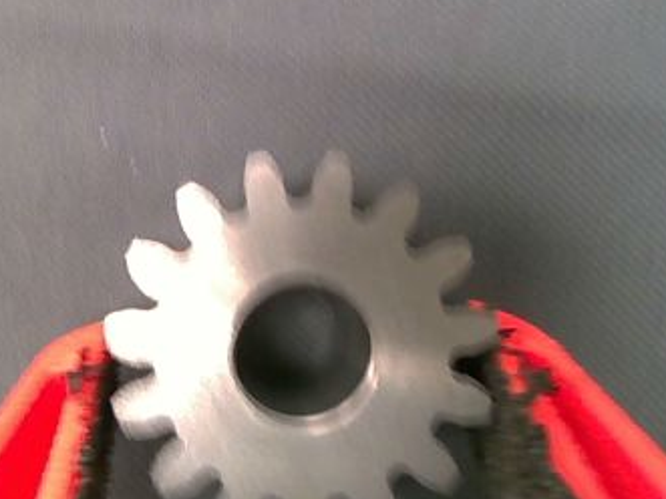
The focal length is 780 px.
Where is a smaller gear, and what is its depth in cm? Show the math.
Location: (212, 361)
Opposite edges: (113, 356), (463, 356)
Span in the image = 463 - 113 = 350 px
True span ≈ 3.6 cm
Depth = focal length · true span / span in the image = 780 · 3.6 / 350 = 8.0 cm
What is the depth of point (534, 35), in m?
0.11
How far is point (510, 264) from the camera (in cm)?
10.8
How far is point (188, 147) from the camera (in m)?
0.11
